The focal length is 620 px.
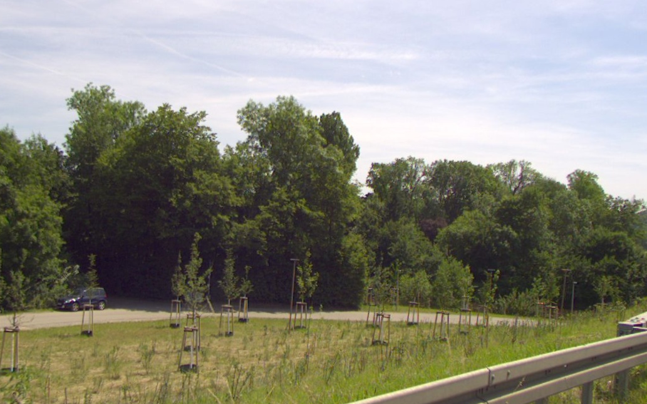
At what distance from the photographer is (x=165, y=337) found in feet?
109

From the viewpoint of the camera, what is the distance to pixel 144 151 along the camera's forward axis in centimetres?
5439

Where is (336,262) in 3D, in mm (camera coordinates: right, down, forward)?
(1119, 5613, 60376)

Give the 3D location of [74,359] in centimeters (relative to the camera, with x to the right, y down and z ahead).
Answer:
(-1089, 664, 2559)

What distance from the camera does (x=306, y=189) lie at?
60.1 metres

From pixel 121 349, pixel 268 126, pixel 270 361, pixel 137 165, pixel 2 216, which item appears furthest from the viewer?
pixel 268 126

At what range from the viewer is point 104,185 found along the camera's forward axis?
185 ft

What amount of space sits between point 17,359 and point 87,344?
8.38 meters

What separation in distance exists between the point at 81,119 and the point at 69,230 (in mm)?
12416

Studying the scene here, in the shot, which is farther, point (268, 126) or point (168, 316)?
point (268, 126)

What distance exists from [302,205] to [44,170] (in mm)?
26619

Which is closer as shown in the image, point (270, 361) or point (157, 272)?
point (270, 361)

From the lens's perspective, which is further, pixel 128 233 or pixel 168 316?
pixel 128 233

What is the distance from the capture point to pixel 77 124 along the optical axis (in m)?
61.2

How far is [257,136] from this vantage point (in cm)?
6221

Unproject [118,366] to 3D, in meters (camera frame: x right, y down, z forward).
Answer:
(-7.59, 5.85, 21.90)

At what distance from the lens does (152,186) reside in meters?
50.9

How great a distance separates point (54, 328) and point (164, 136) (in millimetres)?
21538

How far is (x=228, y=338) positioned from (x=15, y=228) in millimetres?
18747

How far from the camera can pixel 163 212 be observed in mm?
51212

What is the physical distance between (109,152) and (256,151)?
52.9ft

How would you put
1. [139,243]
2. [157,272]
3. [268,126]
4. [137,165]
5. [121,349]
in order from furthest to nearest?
[268,126] > [157,272] > [139,243] > [137,165] > [121,349]

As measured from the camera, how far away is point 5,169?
49.0m
